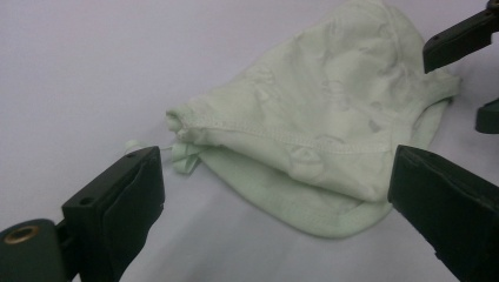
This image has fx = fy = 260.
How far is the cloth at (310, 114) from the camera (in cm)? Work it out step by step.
Physical size ≈ 12.5 cm
Opposite edges: (271, 50), (376, 221)
Size in the image = sqrt((376 - 271)^2 + (221 - 50)^2) = 201 px
Depth = focal length * physical size / size in the image = 260 * 12.5 / 201 = 16.2 cm
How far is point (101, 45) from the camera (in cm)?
20.5
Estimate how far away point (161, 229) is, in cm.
12.5
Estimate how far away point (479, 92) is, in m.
0.20
